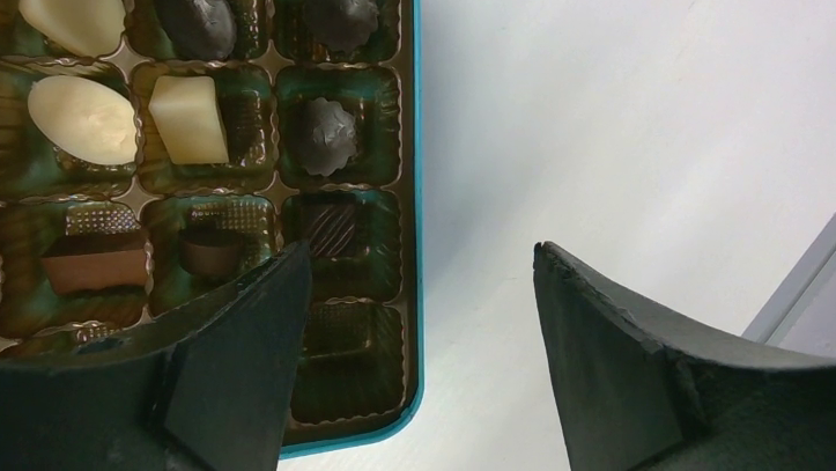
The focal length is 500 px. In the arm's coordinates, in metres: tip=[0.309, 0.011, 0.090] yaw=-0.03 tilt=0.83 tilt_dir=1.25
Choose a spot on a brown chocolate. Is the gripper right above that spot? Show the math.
Brown chocolate: pixel (93, 262)
Going straight down, the gripper lands at: (398, 234)
Error right in the image ~ -0.103 m
Error up in the image ~ -0.009 m
Image right, in the arm's axes = (cos(yaw), sin(yaw)) = (cos(-0.03), sin(-0.03)) = (1.000, -0.030)
Image up, in the arm's axes = (-sin(yaw), cos(yaw)) = (0.030, 1.000)
Move = error right * image right + error up * image up = -0.103 * (1.000, -0.030) + (-0.009) * (0.030, 1.000) = (-0.103, -0.006) m
New position = tip + move = (0.309, 0.011) + (-0.103, -0.006) = (0.206, 0.005) m
Length of the move = sqrt((-0.103)**2 + (-0.006)**2) = 0.103 m
Lined up (within 0.02 m)? 0.103 >= 0.02, so no
